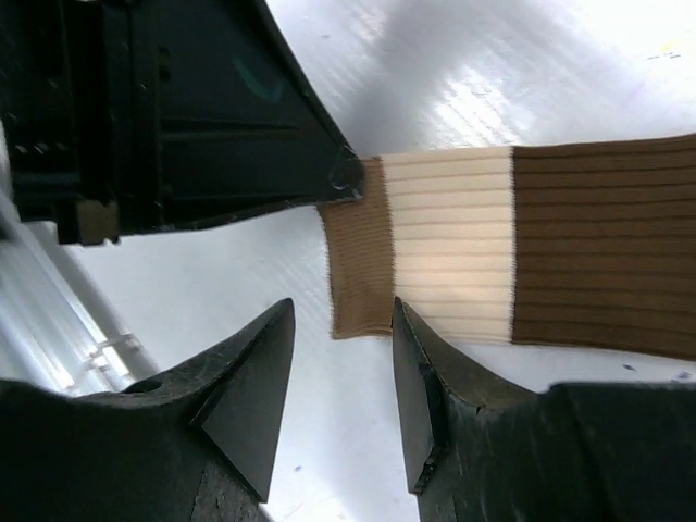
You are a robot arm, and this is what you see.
Would you say the spot at pixel 215,500 or the spot at pixel 616,450 is farther from the camera?
(1) the spot at pixel 215,500
(2) the spot at pixel 616,450
(1)
Checking: how far is the spot at pixel 162,221 from my camera right now?
(1) 106.1 centimeters
(2) 48.8 centimeters
(3) 22.5 centimeters
(4) 10.3 centimeters
(4)
How far away from the viewer does the spot at pixel 290,259 sit?
(1) 68.9 centimeters
(2) 37.0 centimeters
(3) 10.7 centimeters
(4) 19.9 centimeters
(4)
Please compare the spot at pixel 194,318 and the spot at pixel 364,272 and say which is nearer to the camera.
(1) the spot at pixel 194,318
(2) the spot at pixel 364,272
(2)
i need the depth for the spot at pixel 332,24
(1) 11.7 centimeters
(2) 18.8 centimeters
(2)
